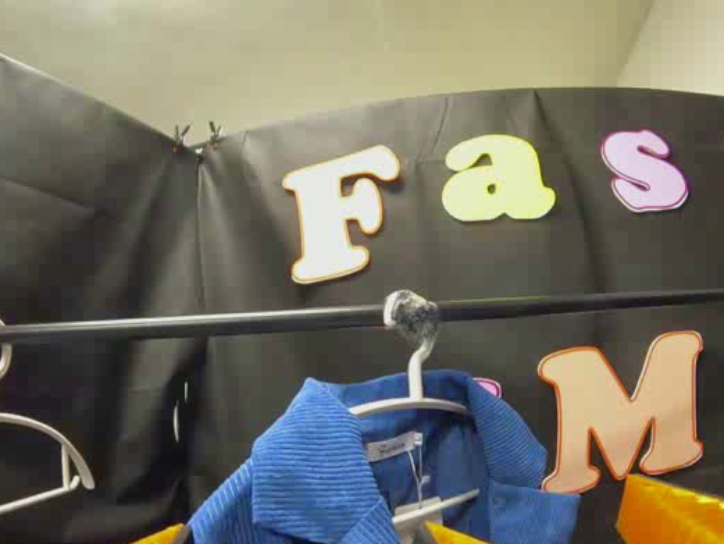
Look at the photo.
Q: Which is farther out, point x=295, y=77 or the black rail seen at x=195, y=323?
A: My answer is point x=295, y=77.
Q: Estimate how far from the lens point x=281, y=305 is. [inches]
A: I'd estimate 38 in.
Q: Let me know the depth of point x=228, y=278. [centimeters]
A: About 105 cm from the camera.
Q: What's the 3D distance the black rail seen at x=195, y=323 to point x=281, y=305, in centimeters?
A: Around 67 cm, point to point.
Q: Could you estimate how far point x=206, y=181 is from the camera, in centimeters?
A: Roughly 123 cm from the viewpoint.
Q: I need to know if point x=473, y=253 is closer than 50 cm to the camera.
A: No
